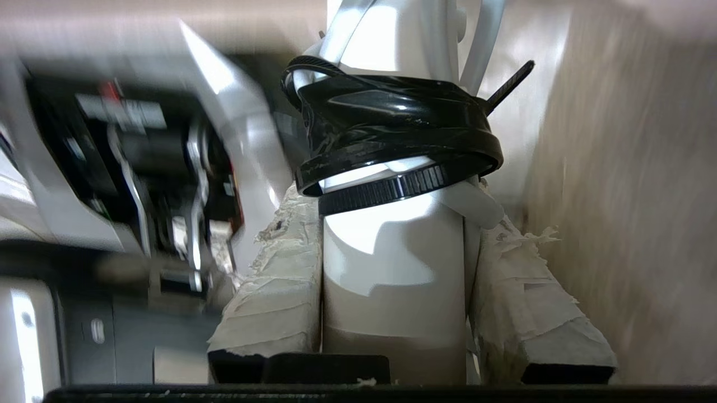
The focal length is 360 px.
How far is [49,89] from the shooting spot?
52.3 cm

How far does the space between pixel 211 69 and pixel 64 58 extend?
0.20m

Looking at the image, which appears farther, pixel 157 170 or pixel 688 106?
pixel 157 170

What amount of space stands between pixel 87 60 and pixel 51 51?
0.05 m

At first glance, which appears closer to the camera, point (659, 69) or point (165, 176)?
point (659, 69)

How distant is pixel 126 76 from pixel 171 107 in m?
0.07

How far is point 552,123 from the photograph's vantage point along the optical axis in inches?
27.00

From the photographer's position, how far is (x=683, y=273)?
1.152 ft

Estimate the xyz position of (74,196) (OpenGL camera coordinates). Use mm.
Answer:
(-514, 12, -643)

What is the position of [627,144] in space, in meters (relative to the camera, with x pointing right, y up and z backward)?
(0.335, 0.075, -0.453)

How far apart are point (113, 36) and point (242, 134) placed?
0.638 ft

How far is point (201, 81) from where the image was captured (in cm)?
48.4

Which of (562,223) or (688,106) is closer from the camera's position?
(688,106)

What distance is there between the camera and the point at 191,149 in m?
0.59

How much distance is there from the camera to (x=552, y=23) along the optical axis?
0.59 m

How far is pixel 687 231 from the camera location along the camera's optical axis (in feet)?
1.14

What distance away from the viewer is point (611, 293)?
1.560 ft

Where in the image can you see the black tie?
(392, 145)
